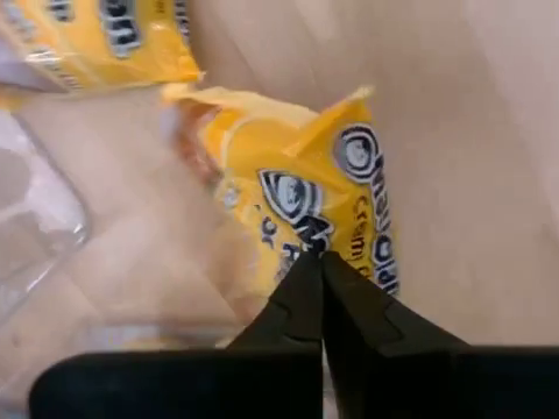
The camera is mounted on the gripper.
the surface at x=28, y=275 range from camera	27 centimetres
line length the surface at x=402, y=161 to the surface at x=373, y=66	5 centimetres
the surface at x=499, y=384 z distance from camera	3 centimetres
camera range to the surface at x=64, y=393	3 centimetres
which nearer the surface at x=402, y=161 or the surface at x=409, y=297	the surface at x=402, y=161
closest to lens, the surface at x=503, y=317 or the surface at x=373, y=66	the surface at x=373, y=66
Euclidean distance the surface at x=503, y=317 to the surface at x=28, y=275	32 centimetres
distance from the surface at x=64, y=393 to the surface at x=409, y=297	21 centimetres
